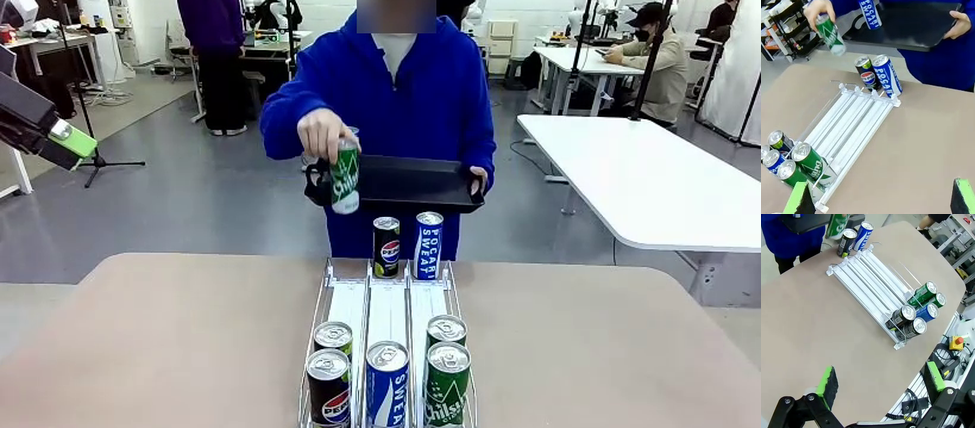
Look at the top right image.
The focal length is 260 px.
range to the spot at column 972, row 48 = 35 in
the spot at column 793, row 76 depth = 45 in
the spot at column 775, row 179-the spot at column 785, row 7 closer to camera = the spot at column 775, row 179
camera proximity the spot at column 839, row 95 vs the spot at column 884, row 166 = the spot at column 884, row 166
